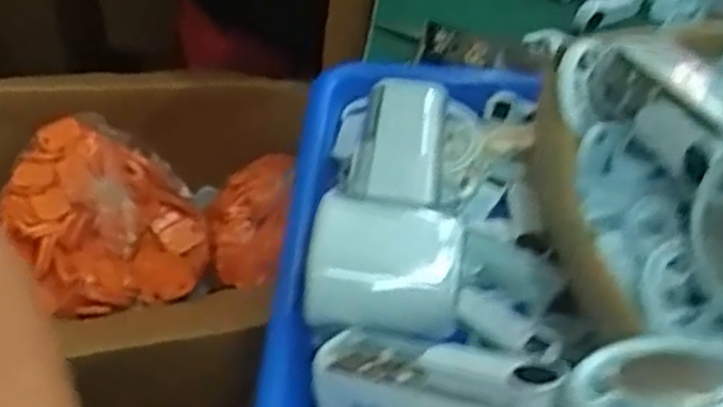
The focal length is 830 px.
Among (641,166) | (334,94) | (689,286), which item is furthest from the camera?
(334,94)

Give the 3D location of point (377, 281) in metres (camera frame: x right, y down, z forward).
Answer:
(0.005, 0.030, 0.323)

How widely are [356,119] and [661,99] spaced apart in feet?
0.539

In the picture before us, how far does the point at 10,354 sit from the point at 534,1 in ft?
1.419

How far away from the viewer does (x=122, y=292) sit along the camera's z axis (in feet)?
2.214

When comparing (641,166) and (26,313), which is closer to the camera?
(26,313)

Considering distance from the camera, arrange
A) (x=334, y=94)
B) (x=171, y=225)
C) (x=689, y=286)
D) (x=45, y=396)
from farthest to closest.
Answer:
(x=171, y=225) > (x=334, y=94) > (x=689, y=286) > (x=45, y=396)

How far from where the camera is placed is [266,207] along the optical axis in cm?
79.7

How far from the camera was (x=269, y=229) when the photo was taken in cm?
78.9

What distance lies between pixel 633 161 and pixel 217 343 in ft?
1.025

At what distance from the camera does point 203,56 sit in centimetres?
110.3

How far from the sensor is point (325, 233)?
33.8 cm

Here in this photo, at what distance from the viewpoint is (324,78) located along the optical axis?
0.453 metres

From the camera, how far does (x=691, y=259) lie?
1.018ft

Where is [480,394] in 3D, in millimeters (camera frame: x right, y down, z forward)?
(38, 62, 273)

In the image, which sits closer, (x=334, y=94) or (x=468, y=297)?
(x=468, y=297)

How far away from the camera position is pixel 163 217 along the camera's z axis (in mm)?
732

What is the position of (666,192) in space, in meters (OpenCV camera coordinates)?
(0.118, -0.003, 0.344)

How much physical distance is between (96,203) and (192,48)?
0.465 meters

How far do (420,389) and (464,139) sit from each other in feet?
0.590

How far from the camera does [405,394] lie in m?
0.293

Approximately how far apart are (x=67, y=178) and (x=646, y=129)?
0.510 metres

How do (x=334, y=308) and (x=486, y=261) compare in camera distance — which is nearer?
(x=334, y=308)
